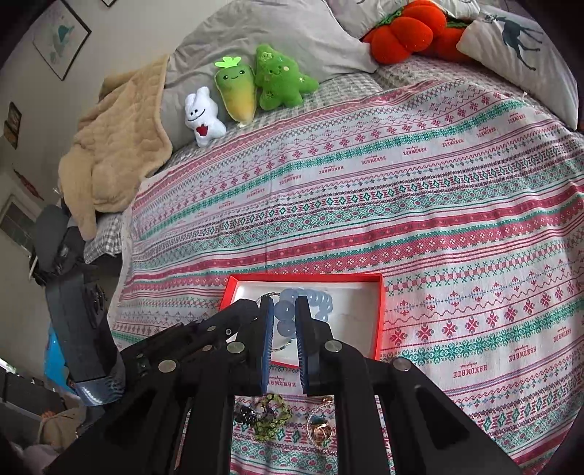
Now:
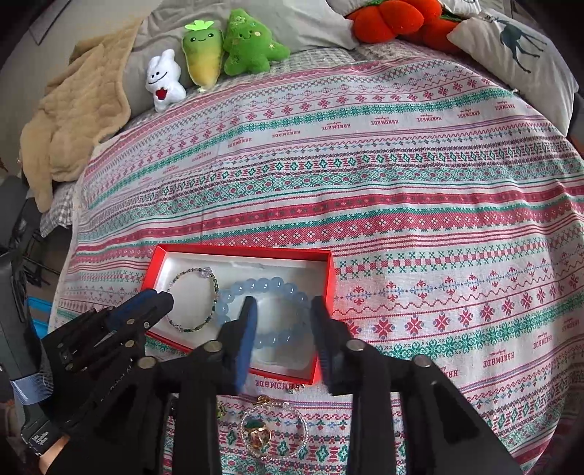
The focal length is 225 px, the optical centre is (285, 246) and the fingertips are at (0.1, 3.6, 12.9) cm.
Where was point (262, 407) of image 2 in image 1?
[326, 406]
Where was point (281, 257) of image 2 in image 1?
[339, 281]
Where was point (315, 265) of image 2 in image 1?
[369, 285]
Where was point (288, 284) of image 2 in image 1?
[349, 302]
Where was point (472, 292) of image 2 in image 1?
[497, 297]
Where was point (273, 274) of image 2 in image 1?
[335, 295]
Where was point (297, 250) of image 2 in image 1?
[352, 274]
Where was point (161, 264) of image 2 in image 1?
[234, 291]
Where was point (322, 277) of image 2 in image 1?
[376, 295]
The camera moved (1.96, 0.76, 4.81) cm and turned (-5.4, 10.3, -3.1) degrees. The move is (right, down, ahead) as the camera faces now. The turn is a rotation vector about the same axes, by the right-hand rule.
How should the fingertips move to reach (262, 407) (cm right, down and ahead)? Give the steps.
Match in image 1: (326, 406)
Lens distortion: too large to triangulate
Depth ≈ 17.1 cm
Right of the camera ≈ -2.2 cm
Down from the camera ≈ 15.1 cm
From the fingertips = (right, down, depth) - fingertips = (-2.2, 15.1, 17.1) - (0.1, 3.6, 12.9) = (-2.3, 11.5, 4.2) cm
Between the fingers? no
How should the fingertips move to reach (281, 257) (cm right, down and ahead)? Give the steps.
Match in image 1: (339, 281)
Lens distortion: too large to triangulate
Depth ≈ 18.6 cm
Right of the camera = (x - centre x) · depth / focal length = (281 - 285) · 18.6 / 225 = -0.3 cm
Down from the camera = (y - centre y) · depth / focal length = (257 - 246) · 18.6 / 225 = 0.9 cm
From the fingertips = (right, down, depth) - fingertips = (-0.3, 0.9, 18.6) - (0.1, 3.6, 12.9) = (-0.4, -2.7, 5.7) cm
Between the fingers? no
